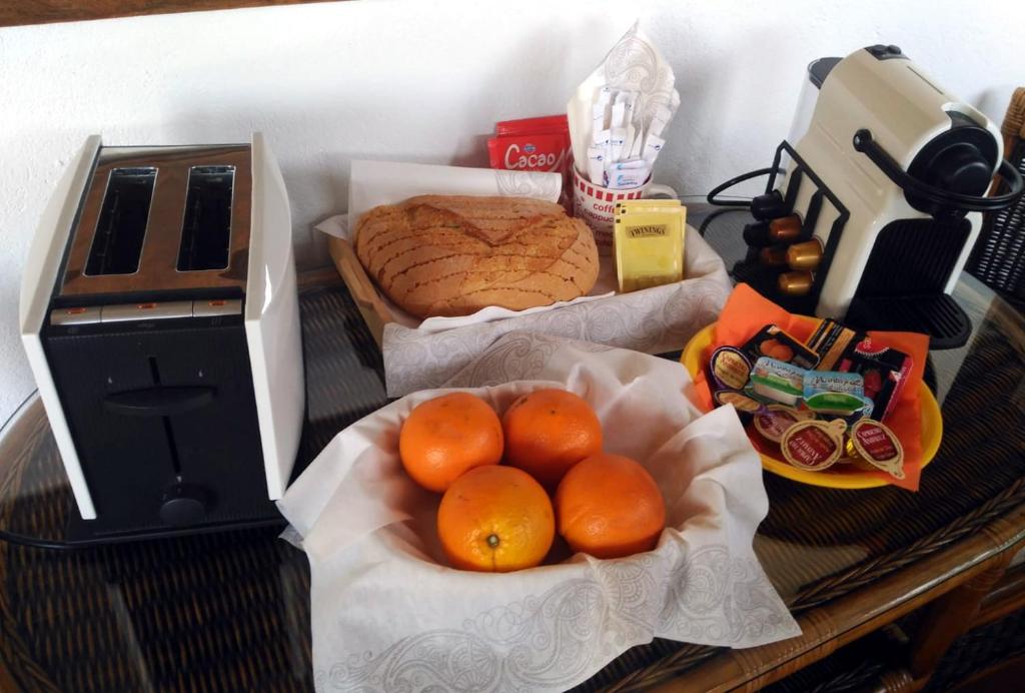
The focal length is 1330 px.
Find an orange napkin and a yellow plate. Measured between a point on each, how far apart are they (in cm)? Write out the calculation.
Orange napkin: at (803, 327), depth: about 107.8 cm
Yellow plate: at (834, 477), depth: about 95.4 cm
Offset in the image plane: about 10.9 cm
Depth offset = 107.8 - 95.4 = 12.4 cm
Total distance = sqrt(offset in the image plane^2 + depth offset^2) = sqrt(10.9^2 + 12.4^2) = 16.5 cm
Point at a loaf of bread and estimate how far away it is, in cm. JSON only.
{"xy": [474, 254], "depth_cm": 105.4}
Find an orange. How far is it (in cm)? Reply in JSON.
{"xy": [495, 521], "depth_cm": 83.0}
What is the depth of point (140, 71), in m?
1.05
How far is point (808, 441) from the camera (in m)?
0.97
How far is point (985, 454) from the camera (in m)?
1.01
